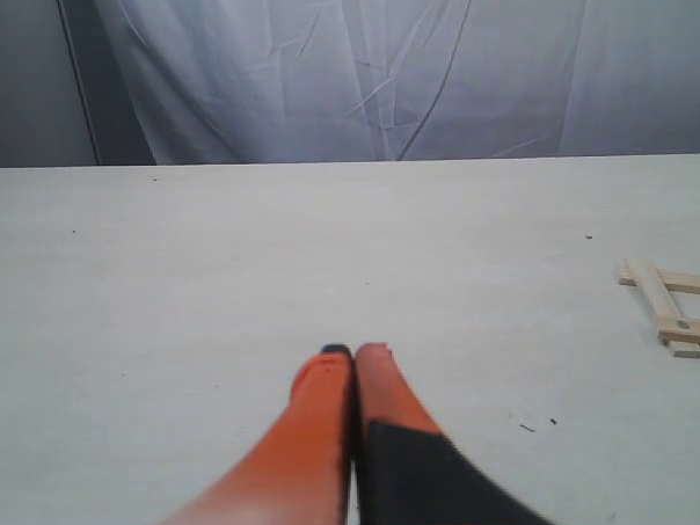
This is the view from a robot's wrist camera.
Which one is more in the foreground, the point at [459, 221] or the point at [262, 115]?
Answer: point at [459, 221]
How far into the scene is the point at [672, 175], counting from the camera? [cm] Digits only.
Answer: 66.7
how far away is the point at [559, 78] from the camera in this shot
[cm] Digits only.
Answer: 78.0
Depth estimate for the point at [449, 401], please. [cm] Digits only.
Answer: 36.7
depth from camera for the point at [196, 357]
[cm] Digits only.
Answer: 39.9
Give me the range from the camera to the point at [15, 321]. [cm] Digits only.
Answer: 43.1
